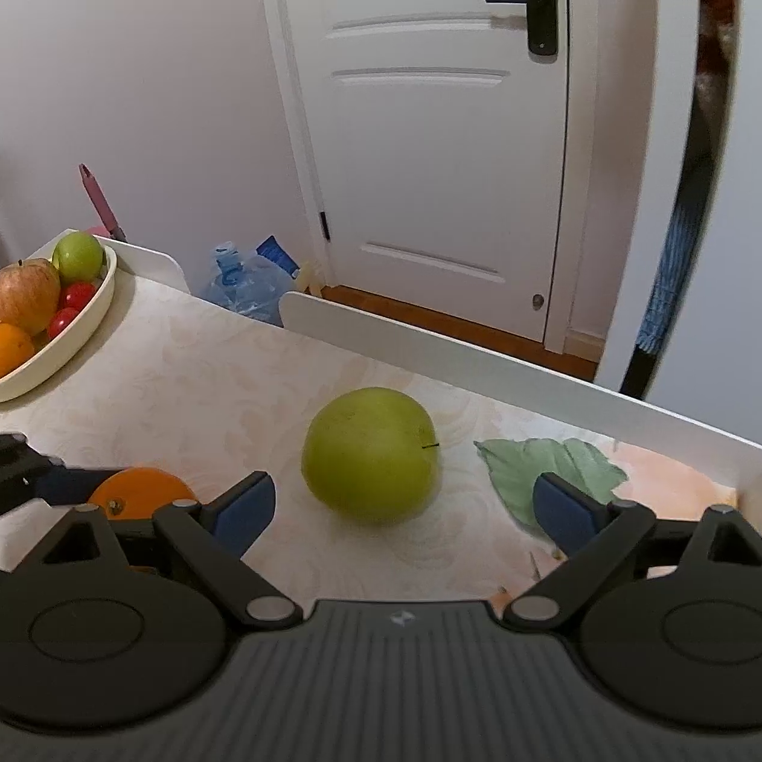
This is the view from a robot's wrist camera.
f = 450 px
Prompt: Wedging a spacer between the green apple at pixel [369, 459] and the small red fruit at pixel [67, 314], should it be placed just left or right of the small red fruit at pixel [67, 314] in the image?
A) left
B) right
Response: B

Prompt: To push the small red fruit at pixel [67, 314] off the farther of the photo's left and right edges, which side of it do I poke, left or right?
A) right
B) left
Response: B

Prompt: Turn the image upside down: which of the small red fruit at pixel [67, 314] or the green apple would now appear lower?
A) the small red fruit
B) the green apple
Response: A

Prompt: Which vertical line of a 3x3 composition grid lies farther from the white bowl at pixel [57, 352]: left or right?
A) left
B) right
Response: B

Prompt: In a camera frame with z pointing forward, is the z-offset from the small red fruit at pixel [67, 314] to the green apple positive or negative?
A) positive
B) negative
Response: B

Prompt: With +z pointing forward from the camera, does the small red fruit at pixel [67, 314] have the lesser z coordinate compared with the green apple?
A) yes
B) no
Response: B

